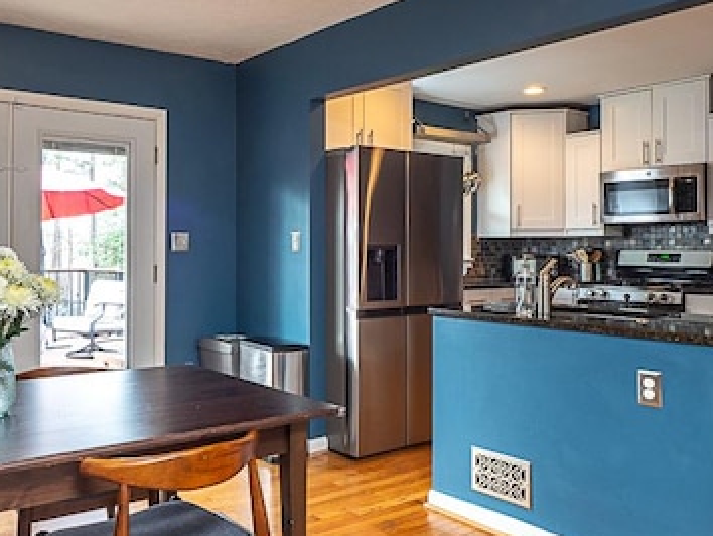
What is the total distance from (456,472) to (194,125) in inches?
99.1

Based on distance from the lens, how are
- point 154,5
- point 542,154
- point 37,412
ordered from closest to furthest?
point 37,412 < point 154,5 < point 542,154

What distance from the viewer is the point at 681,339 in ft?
8.44

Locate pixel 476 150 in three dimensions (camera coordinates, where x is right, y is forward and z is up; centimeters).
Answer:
(100, 625, 101)

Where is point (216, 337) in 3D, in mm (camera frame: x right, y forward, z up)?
(-874, 4384, -429)

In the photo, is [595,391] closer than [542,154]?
Yes

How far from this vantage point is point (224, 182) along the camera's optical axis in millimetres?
4505

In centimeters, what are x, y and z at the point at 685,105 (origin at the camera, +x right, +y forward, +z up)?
(229, 534, 115)

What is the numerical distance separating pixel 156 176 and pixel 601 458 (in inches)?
109

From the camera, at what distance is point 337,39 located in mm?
3824

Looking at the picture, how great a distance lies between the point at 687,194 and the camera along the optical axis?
17.5 ft

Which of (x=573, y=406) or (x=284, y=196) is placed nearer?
(x=573, y=406)

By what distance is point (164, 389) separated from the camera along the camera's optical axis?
213 centimetres

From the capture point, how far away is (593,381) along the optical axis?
2824mm

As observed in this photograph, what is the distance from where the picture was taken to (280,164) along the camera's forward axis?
423 cm

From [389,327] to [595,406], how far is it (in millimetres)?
1544

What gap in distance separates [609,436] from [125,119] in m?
2.96

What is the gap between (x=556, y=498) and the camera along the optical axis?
295 centimetres

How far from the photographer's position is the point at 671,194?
5.38 meters

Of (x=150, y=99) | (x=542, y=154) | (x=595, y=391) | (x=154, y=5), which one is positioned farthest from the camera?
(x=542, y=154)

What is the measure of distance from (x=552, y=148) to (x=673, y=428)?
3800 mm

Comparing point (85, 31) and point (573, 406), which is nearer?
point (573, 406)

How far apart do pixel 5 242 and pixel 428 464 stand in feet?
8.50
